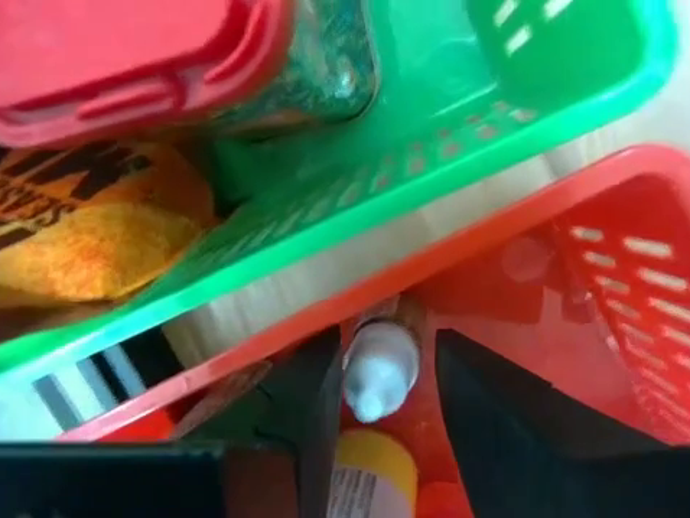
**In normalised coordinates running from -1 at the right edge to +1 at the left edge, is the green basket seen at (x=507, y=78)'s horizontal coordinate negative or positive?**
Negative.

**Someone facing the camera is told to glance toward the green basket seen at (x=507, y=78). With 12 o'clock straight ahead, should they glance nearer 9 o'clock or 3 o'clock?**
9 o'clock.

**If a spotlight crossed the photo starting at the right edge, would it light the red basket seen at (x=594, y=282) before or after lighting the centre?**
Before.

